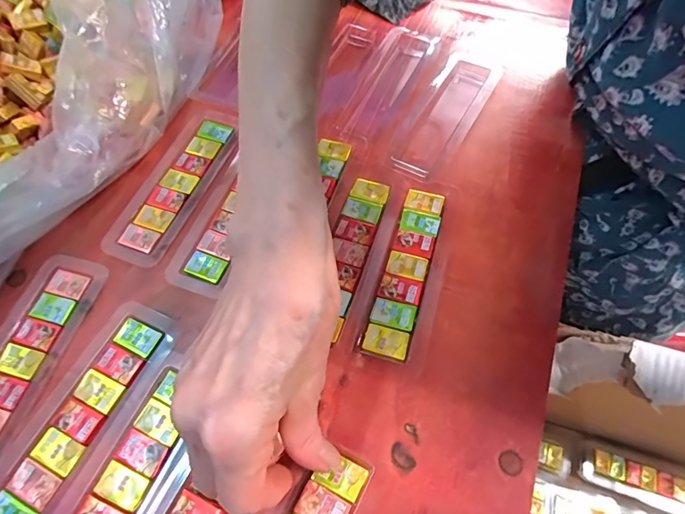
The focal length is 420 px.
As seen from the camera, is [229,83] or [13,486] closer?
[13,486]

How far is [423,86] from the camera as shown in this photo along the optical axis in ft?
1.141

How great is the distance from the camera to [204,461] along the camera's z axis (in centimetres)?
17.2

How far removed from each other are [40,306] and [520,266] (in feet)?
0.998

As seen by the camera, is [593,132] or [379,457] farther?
[593,132]

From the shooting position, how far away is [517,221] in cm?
28.7

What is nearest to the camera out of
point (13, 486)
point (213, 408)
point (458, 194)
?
point (213, 408)

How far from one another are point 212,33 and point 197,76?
0.059 metres

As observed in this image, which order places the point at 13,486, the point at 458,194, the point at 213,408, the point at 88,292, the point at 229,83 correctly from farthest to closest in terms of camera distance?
the point at 229,83
the point at 458,194
the point at 88,292
the point at 13,486
the point at 213,408

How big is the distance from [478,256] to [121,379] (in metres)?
0.231

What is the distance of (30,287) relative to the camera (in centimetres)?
27.0

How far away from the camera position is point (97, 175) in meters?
0.280

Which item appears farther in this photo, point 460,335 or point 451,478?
point 460,335

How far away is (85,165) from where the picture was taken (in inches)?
11.07

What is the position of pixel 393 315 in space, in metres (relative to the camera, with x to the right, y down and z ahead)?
(0.031, 0.035, 0.254)

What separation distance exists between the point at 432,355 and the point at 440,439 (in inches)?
1.81

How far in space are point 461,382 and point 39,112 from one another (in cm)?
35.8

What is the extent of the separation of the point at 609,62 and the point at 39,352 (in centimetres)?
36.3

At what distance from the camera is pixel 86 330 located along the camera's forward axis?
25.6cm

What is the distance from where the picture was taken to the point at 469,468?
22.1 centimetres

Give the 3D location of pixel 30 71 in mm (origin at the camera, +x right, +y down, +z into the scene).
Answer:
(-238, -141, 322)

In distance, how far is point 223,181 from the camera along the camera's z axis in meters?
0.304

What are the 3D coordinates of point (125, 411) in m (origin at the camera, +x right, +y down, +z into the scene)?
(-0.120, 0.086, 0.234)
